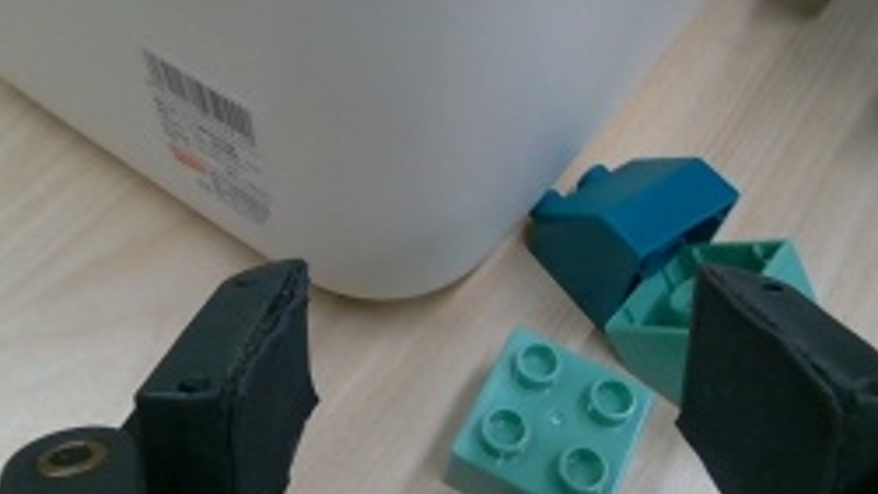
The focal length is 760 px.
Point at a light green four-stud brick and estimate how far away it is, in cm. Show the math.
Location: (550, 436)
Opposite edges: (472, 399), (623, 474)
Apparent span = √((623 − 472)² + (474 − 399)²) = 169 px
Physical span ≈ 3.2 cm
Distance from the camera = focal length × physical span ÷ apparent span = 760 × 3.2 ÷ 169 = 14.4 cm
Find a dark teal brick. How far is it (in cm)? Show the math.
Location: (631, 225)
Opposite edges: (554, 275), (698, 159)
Apparent span = √((698 − 554)² + (275 − 159)²) = 185 px
Physical span ≈ 4.2 cm
Distance from the camera = focal length × physical span ÷ apparent span = 760 × 4.2 ÷ 185 = 17.3 cm
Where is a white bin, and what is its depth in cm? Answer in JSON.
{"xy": [432, 57], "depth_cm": 10.8}
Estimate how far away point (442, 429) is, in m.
0.166
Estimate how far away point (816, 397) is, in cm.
7.3
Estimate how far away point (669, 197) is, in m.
0.166
